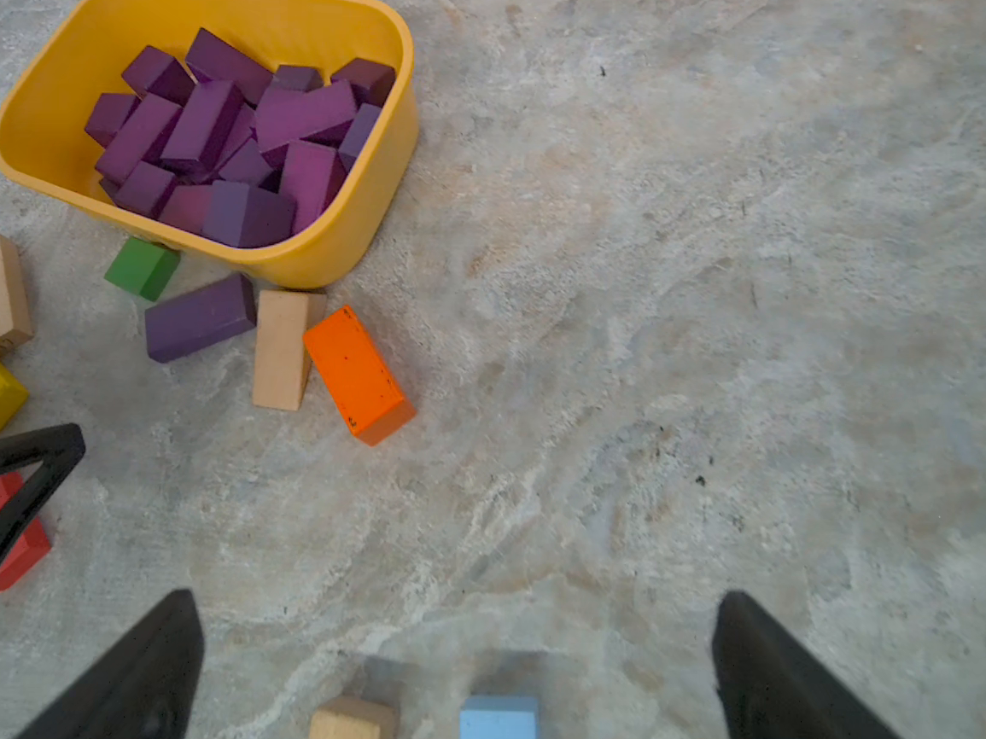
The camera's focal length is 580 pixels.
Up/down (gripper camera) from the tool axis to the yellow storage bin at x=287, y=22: Up.
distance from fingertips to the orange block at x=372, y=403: 20.5 cm.
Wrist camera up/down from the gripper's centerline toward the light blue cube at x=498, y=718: Down.
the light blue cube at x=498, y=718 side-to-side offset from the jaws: 1.1 cm right.
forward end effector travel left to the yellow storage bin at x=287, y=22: 34.5 cm.
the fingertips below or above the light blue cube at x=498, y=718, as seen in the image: Above.
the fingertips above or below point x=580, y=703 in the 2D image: Above.
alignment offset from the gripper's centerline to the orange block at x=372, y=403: 5.2 cm left, 9.0 cm down.
